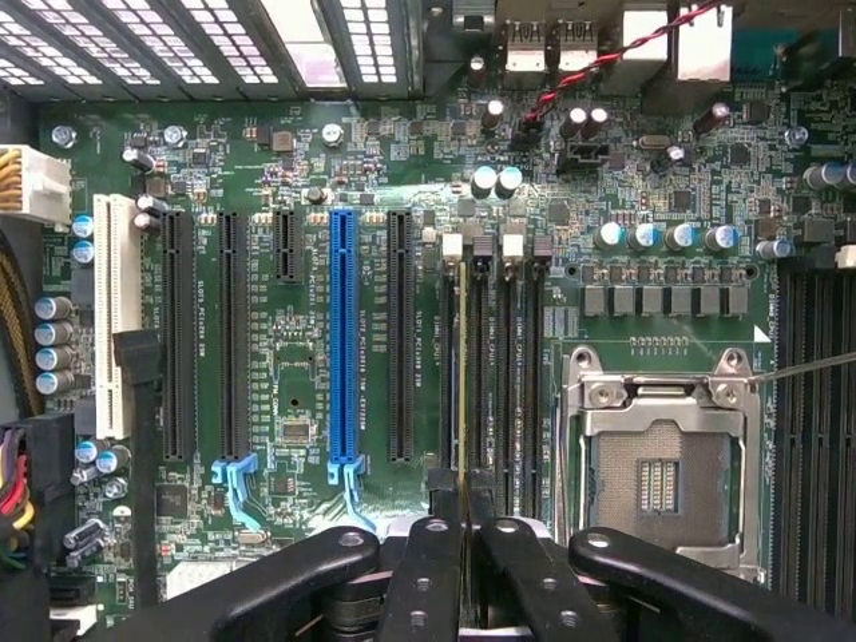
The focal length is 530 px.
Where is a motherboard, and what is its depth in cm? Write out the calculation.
Location: (388, 297)
Opposite edges: (72, 364), (776, 334)
Size in pixels = sqrt((776 - 72)**2 + (364 - 334)**2) = 705 px
Real size ~ 26.3 cm
Depth = focal length * real size / size in pixels = 530 * 26.3 / 705 = 19.8 cm
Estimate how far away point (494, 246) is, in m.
0.19
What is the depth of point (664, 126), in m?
0.19
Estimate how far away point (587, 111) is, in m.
0.19
